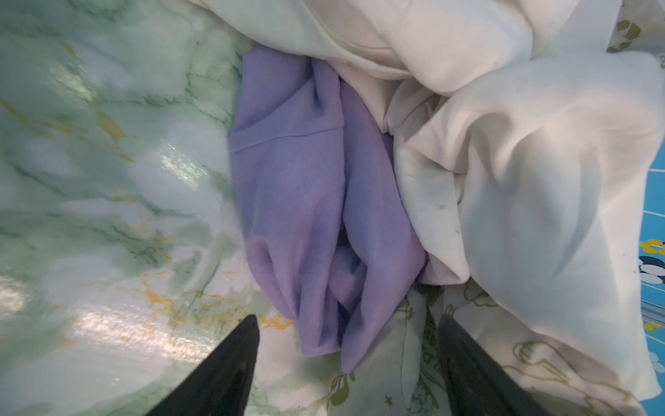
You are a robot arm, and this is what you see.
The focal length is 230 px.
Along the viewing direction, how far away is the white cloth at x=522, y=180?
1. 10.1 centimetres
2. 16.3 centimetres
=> 1. 10.1 centimetres
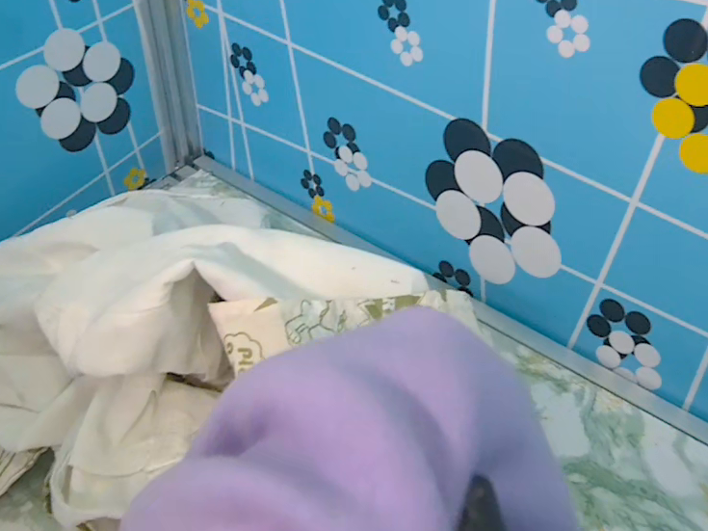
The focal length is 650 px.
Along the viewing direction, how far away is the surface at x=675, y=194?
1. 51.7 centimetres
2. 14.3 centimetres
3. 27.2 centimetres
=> 1. 51.7 centimetres
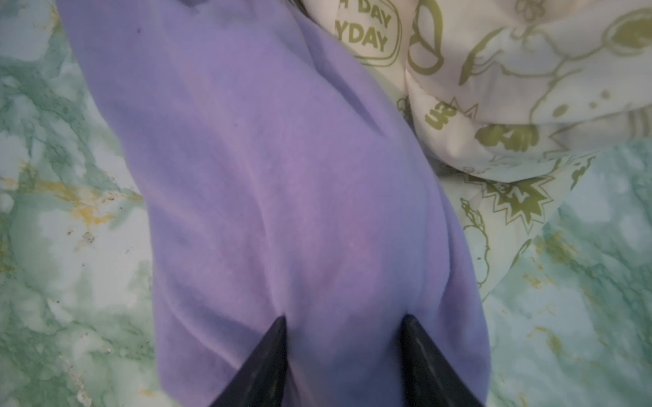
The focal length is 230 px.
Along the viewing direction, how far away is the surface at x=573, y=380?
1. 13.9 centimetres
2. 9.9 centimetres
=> 1. 13.9 centimetres
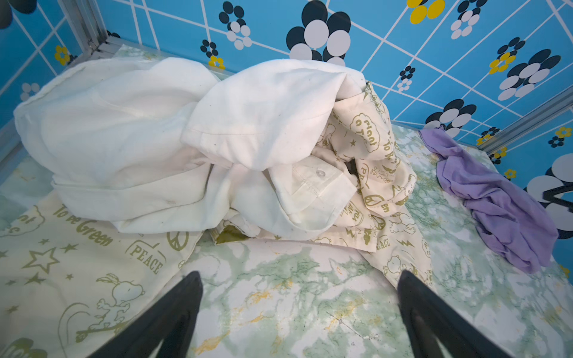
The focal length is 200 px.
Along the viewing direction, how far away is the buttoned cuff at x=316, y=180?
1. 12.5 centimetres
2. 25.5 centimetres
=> 2. 25.5 centimetres
